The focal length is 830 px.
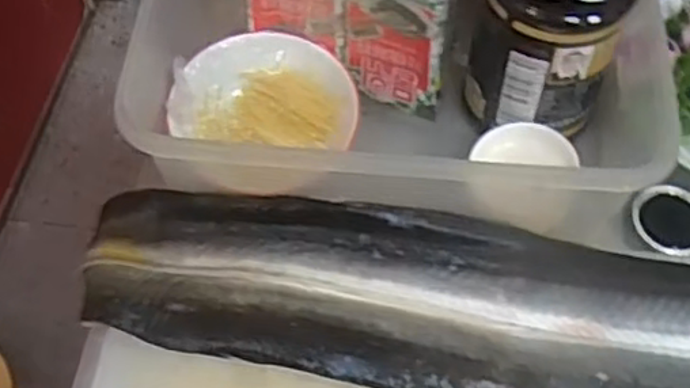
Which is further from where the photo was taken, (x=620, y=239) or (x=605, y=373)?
(x=620, y=239)

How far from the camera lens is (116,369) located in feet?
1.704

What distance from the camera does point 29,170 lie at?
152.4 cm

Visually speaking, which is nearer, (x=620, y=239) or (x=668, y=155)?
(x=668, y=155)

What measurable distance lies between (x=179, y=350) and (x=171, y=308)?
0.027 meters

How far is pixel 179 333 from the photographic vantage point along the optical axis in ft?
1.731

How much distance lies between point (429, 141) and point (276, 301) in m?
0.180

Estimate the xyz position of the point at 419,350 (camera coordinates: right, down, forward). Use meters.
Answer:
(0.045, 0.096, 0.511)

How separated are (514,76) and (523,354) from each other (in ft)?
0.607

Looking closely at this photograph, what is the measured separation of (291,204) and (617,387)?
234 millimetres

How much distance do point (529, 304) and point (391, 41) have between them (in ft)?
0.674

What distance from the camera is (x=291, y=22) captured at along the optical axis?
1.960 ft

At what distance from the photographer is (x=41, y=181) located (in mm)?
1536

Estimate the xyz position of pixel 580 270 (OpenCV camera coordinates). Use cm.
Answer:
(15.4, 5.0, 54.1)

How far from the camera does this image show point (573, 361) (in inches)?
20.01

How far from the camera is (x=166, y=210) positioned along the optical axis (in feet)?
1.901

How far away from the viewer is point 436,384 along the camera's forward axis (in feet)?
1.659

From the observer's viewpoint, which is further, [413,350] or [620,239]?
[620,239]

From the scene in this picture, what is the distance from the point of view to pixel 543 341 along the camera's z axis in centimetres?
51.8

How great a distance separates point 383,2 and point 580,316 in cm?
24.5

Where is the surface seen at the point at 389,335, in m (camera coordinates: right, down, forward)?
(0.027, 0.087, 0.514)
